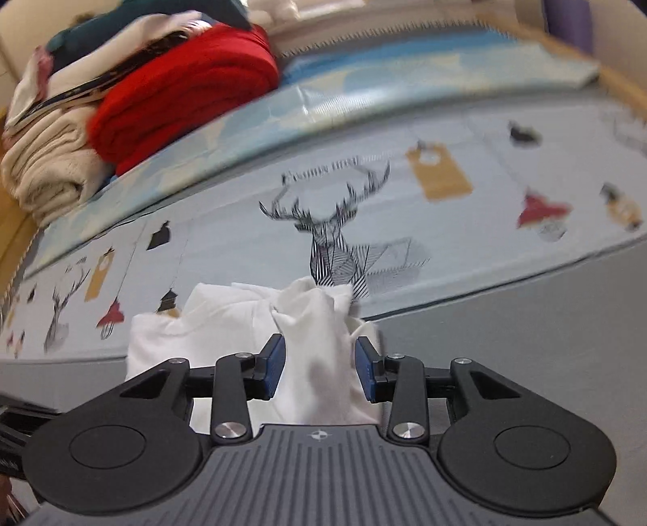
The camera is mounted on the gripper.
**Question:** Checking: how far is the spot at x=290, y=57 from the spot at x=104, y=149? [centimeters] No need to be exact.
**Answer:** ~74cm

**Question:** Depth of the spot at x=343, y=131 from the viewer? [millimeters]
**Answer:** ~487mm

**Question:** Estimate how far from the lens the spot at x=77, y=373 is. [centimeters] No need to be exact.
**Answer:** ~36cm

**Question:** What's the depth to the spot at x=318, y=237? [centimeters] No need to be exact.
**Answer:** ~36cm

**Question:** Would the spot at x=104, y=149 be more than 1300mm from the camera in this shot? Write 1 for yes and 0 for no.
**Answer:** 0

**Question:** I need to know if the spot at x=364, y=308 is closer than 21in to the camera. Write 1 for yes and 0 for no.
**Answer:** 1

